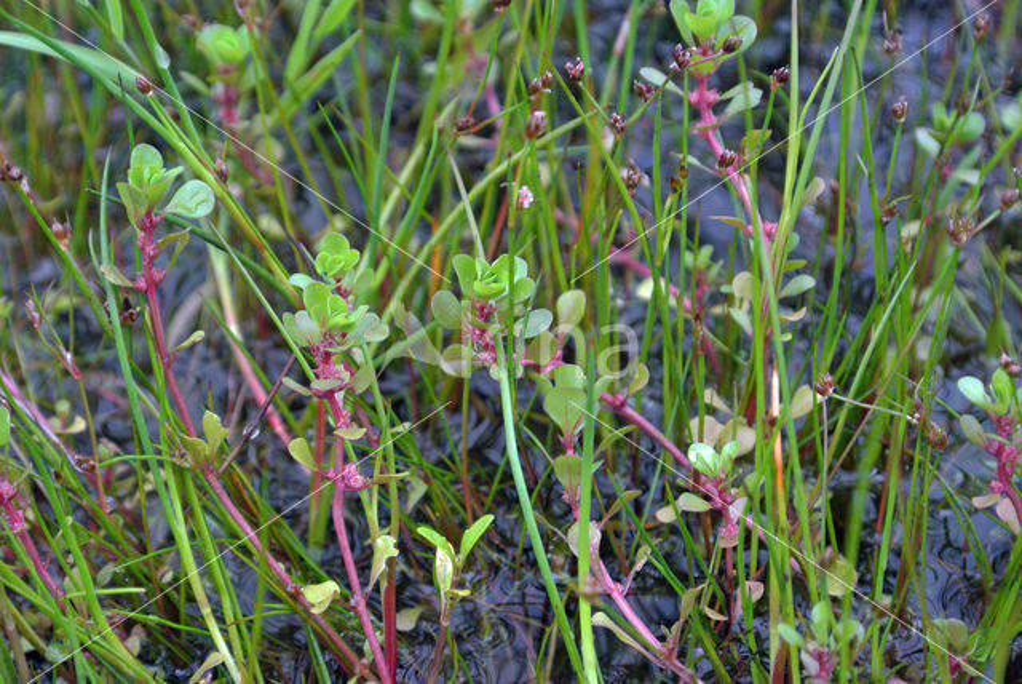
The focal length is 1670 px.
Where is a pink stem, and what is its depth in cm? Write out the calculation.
Pixel: (209, 469)
Edges: (139, 222), (366, 676)
Size in pixels = √((366 - 139)² + (676 - 222)²) = 508 px
True size ≈ 10.7 cm
Distance from the camera = focal length × true size / size in pixels = 1670 × 10.7 / 508 = 35.2 cm
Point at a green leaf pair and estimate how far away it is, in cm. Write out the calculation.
Pixel: (452, 558)
Edges: (441, 603), (487, 513)
Size in pixels = √((487 - 441)² + (603 - 513)²) = 101 px
True size ≈ 2.0 cm
Distance from the camera = focal length × true size / size in pixels = 1670 × 2.0 / 101 = 33.1 cm
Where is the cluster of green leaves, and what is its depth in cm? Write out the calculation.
Pixel: (489, 302)
Edges: (441, 366), (526, 264)
Size in pixels = √((526 - 441)² + (366 - 264)²) = 133 px
True size ≈ 2.8 cm
Distance from the camera = focal length × true size / size in pixels = 1670 × 2.8 / 133 = 35.2 cm
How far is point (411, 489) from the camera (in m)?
0.395
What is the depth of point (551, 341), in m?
0.371
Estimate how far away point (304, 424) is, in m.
0.421
